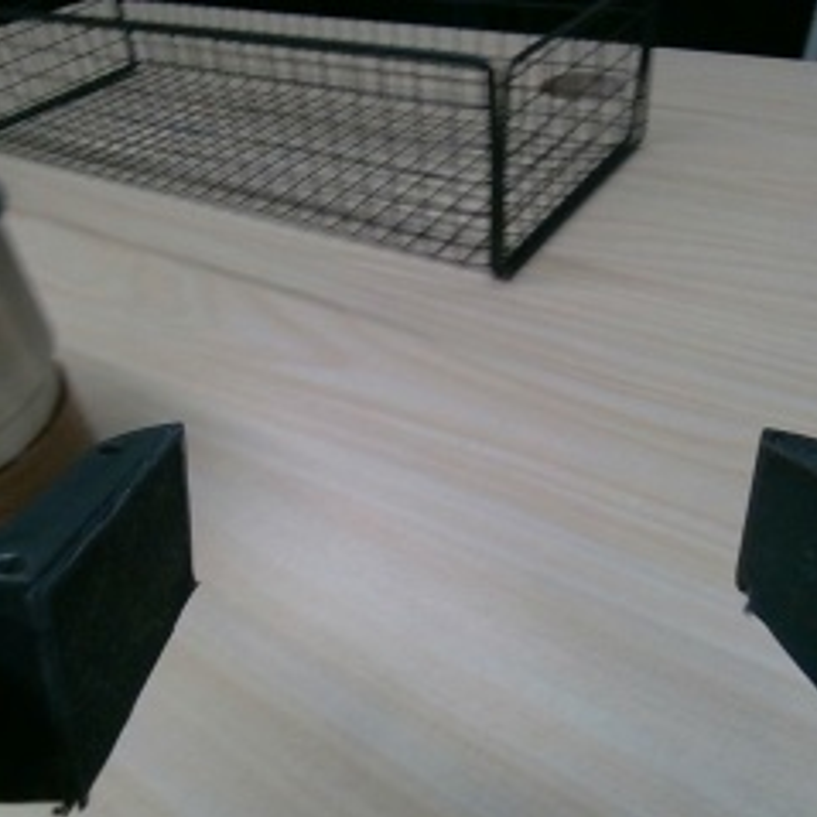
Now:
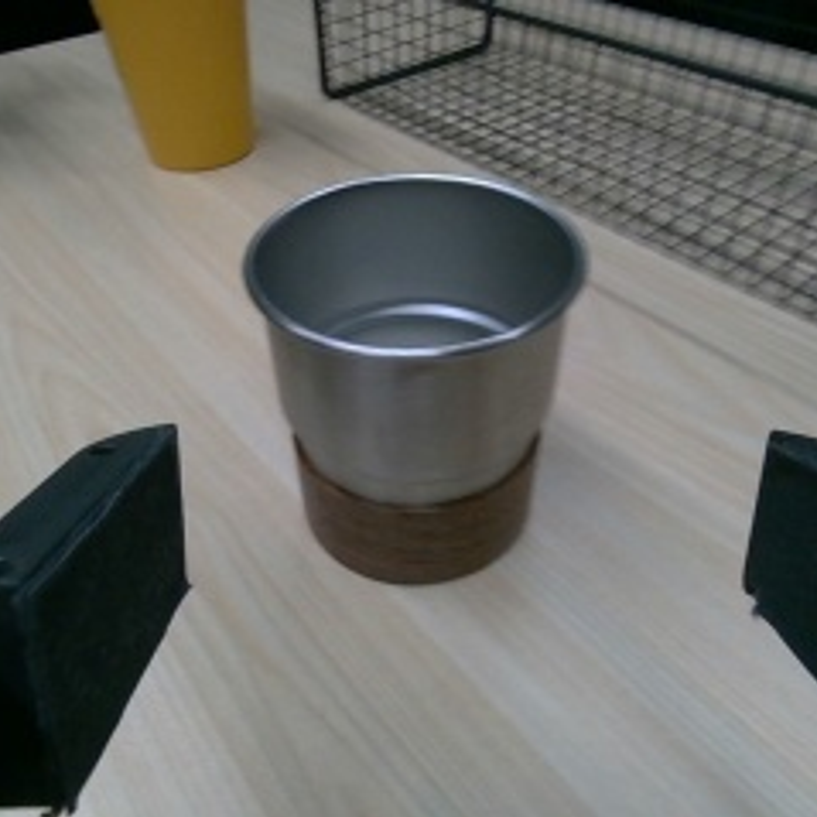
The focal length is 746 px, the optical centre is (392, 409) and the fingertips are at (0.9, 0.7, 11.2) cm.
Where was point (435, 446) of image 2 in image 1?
out of view
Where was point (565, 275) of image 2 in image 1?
out of view
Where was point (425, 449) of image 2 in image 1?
out of view
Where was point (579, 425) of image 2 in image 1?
[173, 397]
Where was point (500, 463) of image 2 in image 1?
[13, 418]
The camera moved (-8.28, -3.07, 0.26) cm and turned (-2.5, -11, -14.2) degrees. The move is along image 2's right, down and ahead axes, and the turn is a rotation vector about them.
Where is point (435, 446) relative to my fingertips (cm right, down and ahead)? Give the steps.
Same point in image 1: out of view, so can't triangulate
Depth: about 16.4 cm
Right of the camera = (x - centre x) * depth / focal length = (435 - 392) * 16.4 / 746 = 0.9 cm
Down from the camera = (y - centre y) * depth / focal length = (446 - 409) * 16.4 / 746 = 0.8 cm
From the fingertips = (right, down, depth) - fingertips = (0.9, 0.8, 16.4) - (0.9, 0.7, 11.2) = (0.0, 0.1, 5.2) cm
Between the fingers? no
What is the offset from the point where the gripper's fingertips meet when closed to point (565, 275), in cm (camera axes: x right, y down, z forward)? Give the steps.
Same point in image 1: out of view, so can't triangulate
Depth: about 17.1 cm
Right of the camera = (x - centre x) * depth / focal length = (565 - 392) * 17.1 / 746 = 4.0 cm
Down from the camera = (y - centre y) * depth / focal length = (275 - 409) * 17.1 / 746 = -3.1 cm
From the fingertips = (right, down, depth) - fingertips = (4.0, -3.1, 17.1) - (0.9, 0.7, 11.2) = (3.1, -3.8, 5.9) cm
Between the fingers? no
